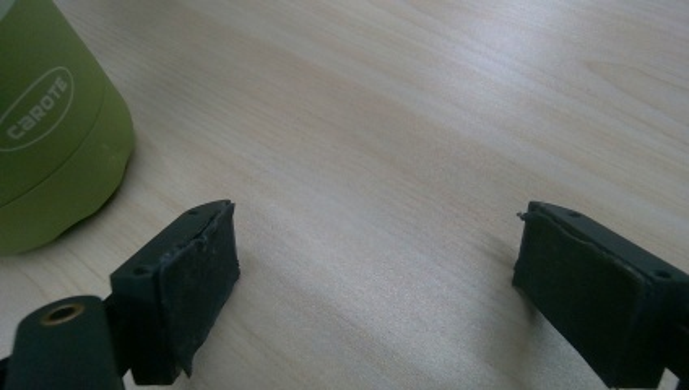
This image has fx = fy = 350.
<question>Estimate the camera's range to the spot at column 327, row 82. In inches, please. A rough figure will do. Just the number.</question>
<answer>5</answer>
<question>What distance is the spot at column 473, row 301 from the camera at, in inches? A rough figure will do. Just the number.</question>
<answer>4</answer>
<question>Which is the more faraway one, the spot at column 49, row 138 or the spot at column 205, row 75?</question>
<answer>spot at column 205, row 75</answer>
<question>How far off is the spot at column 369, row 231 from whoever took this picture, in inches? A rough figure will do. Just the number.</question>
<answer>4</answer>
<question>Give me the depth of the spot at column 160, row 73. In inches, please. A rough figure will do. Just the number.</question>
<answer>6</answer>
